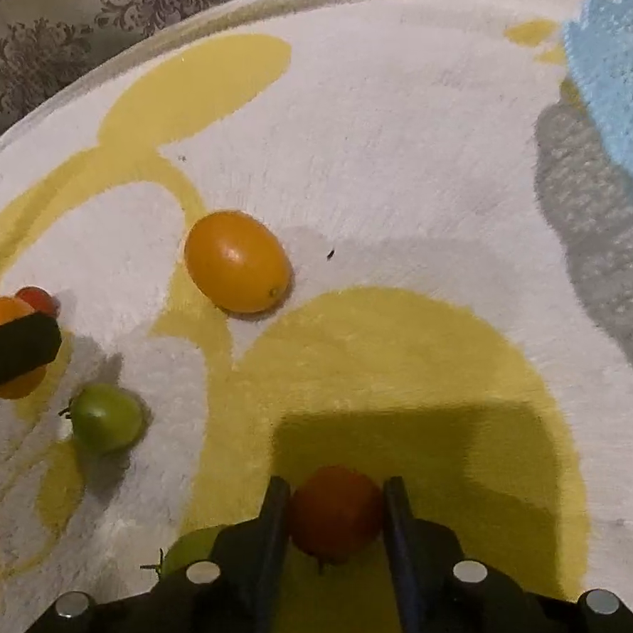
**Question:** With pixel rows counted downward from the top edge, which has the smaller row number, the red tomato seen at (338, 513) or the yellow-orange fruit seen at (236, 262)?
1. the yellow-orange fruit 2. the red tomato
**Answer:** 1

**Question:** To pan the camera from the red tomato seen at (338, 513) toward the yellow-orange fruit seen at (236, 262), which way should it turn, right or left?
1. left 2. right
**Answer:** 1

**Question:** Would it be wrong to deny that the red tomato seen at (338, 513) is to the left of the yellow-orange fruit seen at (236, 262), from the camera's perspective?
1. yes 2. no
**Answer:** 2

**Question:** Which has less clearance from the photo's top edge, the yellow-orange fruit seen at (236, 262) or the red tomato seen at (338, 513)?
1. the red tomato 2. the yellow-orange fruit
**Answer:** 2

